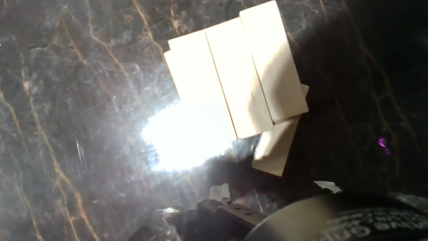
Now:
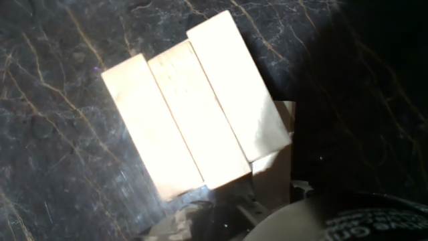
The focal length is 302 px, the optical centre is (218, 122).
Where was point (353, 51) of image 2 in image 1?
[358, 54]
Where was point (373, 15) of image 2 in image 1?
[378, 28]
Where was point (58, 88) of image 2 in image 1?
[105, 42]
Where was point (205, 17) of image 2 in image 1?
[242, 4]
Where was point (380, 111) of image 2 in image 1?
[371, 106]
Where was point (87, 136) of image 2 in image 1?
[124, 88]
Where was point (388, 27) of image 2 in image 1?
[389, 39]
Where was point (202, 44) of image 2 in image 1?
[250, 23]
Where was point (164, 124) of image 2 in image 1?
[210, 81]
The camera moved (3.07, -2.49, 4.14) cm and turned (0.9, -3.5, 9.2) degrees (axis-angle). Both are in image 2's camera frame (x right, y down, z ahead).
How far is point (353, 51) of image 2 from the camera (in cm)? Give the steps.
In image 1: (358, 54)
Lens distortion: small
With the camera's turn undone = (358, 54) rotated by (-0.9, 3.5, -9.2) degrees = (368, 33)
Shift in y = 33 - 51 = -18 px
Pixels from centre = 33 - 122 = -89 px
Depth = (focal length * move down - pixels from centre * move ahead) / shift = (302 * (-2.49) - (-89) * 4.14) / (-18) = (-751.98 - (-368.46)) / (-18) = -383.52 / (-18) = 21.3 cm
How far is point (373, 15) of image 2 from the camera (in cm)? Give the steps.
In image 1: (378, 28)
Lens distortion: small
With the camera's turn undone = (378, 28) rotated by (-0.9, 3.5, -9.2) degrees = (384, 4)
Shift in x = 384 - 373 = 11 px
Pixels from centre = 384 - 218 = 166 px
Depth = (focal length * move right - pixels from centre * move ahead) / shift = (302 * 3.07 - 166 * 4.14) / 11 = (927.14 - 687.24) / 11 = 239.9 / 11 = 21.8 cm
